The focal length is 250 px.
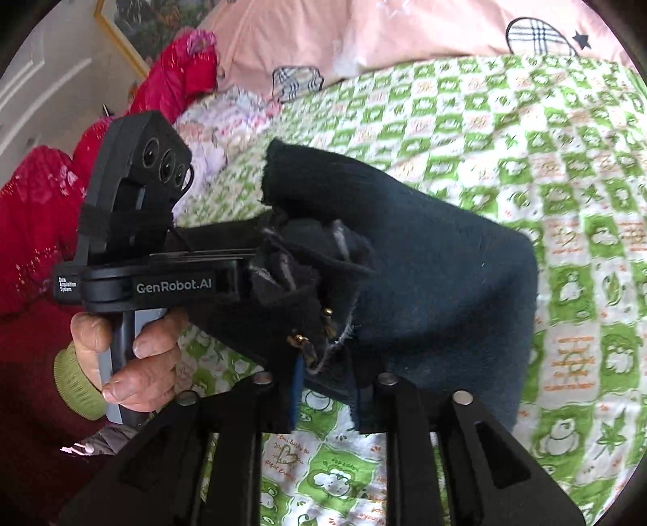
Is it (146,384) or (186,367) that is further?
(186,367)

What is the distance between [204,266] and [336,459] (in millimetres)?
134

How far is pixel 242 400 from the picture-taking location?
6.9 cm

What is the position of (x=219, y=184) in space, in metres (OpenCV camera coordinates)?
(-0.206, -0.175, 0.461)

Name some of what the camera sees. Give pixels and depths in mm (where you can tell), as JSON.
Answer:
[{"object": "dark pants", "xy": [445, 283]}, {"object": "red padded garment", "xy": [170, 81], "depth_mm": 416}, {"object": "checked green quilt", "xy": [545, 161]}]

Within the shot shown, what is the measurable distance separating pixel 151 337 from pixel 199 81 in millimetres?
666

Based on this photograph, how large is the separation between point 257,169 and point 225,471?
0.427m

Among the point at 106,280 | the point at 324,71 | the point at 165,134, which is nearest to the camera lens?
the point at 106,280

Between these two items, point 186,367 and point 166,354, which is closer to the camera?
point 166,354

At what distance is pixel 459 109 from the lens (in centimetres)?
23.3

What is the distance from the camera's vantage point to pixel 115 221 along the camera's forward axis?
0.289 ft

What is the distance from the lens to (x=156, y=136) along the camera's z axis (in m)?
0.099

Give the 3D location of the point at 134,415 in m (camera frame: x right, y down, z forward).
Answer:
(-0.117, 0.091, 0.104)

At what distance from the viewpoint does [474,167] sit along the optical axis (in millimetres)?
193

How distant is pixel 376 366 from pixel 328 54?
1.742 ft

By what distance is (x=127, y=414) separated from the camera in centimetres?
10.2

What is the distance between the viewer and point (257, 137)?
49.8 centimetres

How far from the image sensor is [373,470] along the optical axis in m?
0.110
